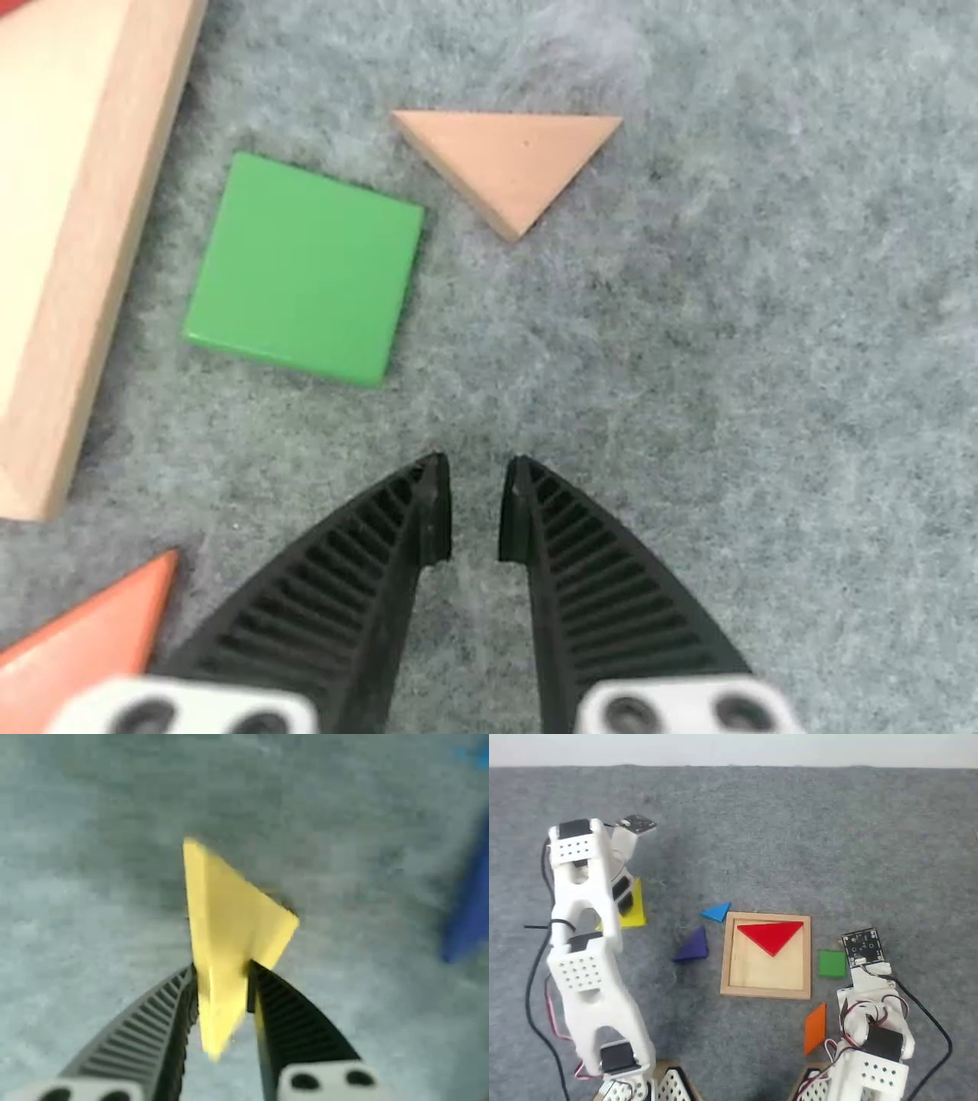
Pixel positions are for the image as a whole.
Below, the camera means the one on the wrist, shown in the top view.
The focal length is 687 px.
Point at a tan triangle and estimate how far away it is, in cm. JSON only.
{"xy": [510, 157], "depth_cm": 13.3}
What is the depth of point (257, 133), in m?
0.128
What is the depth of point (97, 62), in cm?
11.9
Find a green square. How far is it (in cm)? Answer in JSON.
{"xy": [305, 268], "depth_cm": 12.0}
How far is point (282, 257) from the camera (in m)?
0.120
